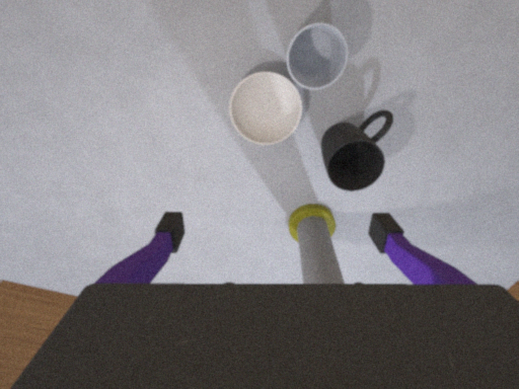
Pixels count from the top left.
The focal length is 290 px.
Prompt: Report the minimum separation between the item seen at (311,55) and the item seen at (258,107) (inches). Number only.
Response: 0.4

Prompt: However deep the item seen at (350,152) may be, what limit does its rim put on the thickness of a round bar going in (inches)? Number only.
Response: 3.0

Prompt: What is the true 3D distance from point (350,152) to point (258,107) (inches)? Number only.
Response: 6.7

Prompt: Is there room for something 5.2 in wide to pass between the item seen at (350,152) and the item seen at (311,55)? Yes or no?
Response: no

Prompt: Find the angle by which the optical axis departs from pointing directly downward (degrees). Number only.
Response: 31

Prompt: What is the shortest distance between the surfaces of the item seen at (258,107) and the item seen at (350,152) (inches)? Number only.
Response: 1.9

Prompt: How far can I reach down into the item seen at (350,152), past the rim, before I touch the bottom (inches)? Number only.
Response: 3.5

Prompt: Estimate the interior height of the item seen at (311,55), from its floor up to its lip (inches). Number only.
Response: 2.7

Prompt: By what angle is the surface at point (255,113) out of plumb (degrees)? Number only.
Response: 89

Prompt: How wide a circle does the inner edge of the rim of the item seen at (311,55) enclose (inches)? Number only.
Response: 2.7

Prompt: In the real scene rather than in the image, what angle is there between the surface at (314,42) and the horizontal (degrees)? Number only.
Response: 0

